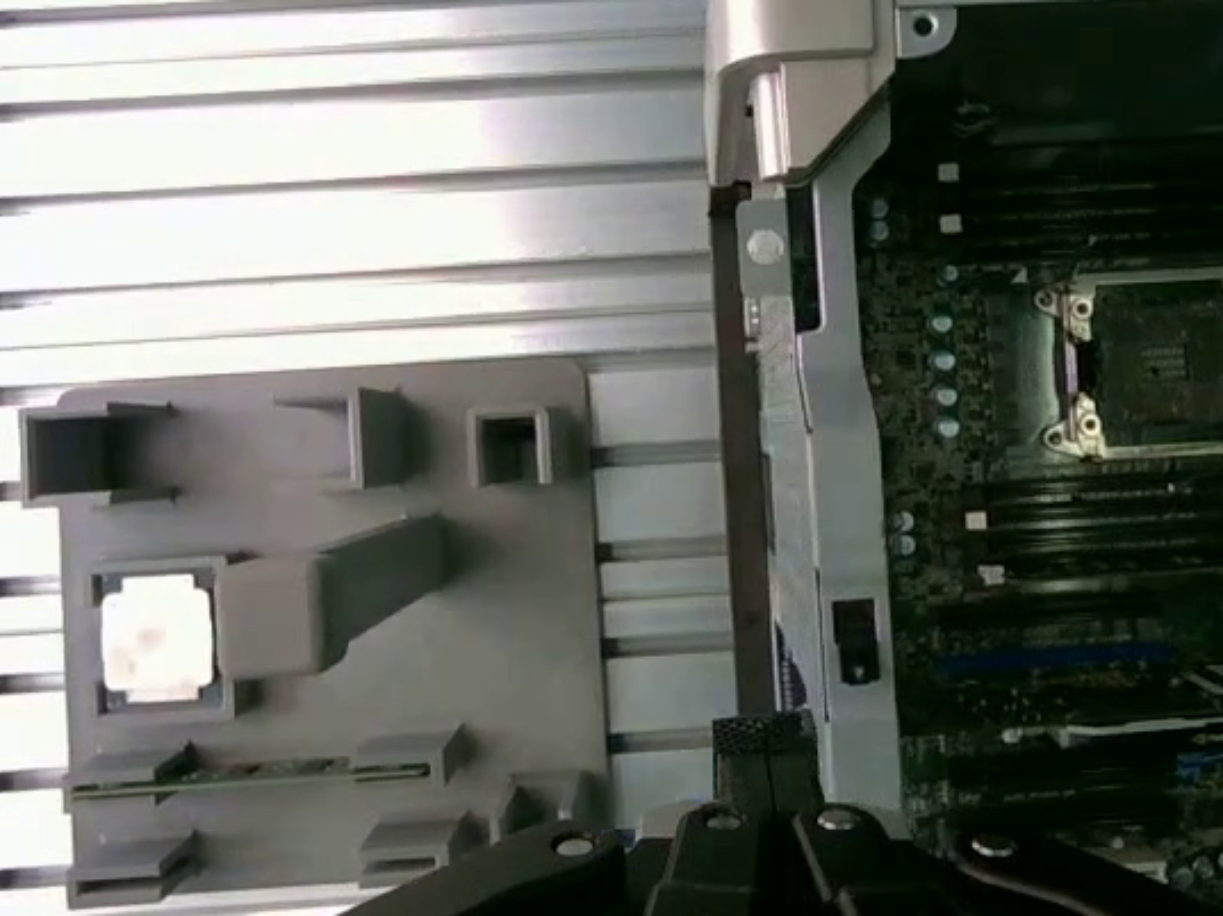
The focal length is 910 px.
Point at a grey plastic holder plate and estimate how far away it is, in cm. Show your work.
Location: (493, 655)
Endpoints: (68, 641), (598, 613)
Size in the image = sqrt((598 - 68)**2 + (641 - 613)**2) = 531 px
Real size ~ 21.7 cm
Depth = focal length * real size / size in the image = 910 * 21.7 / 531 = 37.2 cm
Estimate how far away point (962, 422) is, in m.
0.361
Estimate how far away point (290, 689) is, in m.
0.367
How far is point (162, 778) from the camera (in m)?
0.346
